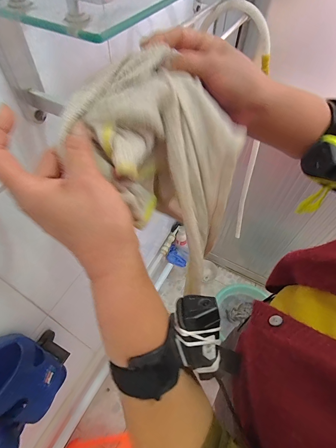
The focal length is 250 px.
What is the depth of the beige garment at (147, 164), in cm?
24.3
